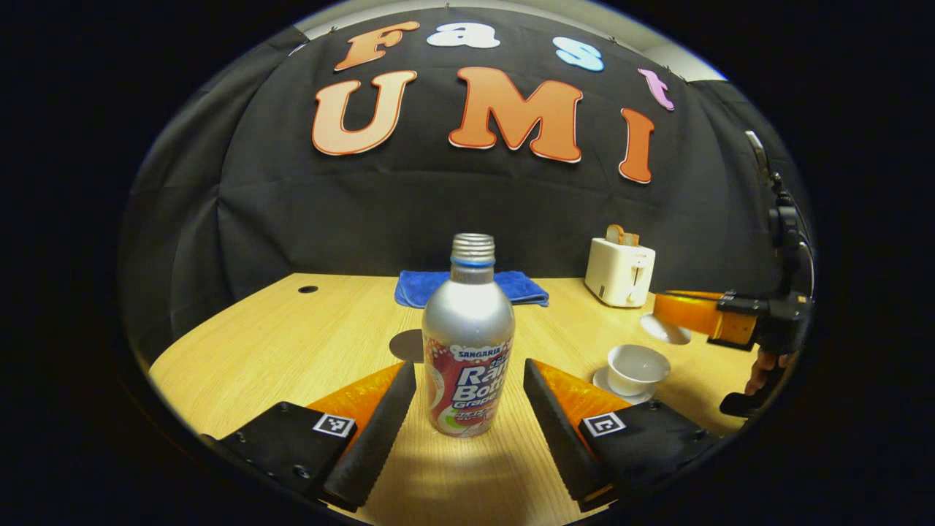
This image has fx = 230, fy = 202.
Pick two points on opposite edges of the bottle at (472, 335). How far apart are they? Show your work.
Real size ≈ 5.2 cm
Edges: (423, 335), (513, 335)
Apparent size = 513 - 423 = 90 px
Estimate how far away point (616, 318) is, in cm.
39.6
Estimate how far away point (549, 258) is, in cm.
61.4
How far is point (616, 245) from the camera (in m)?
0.452
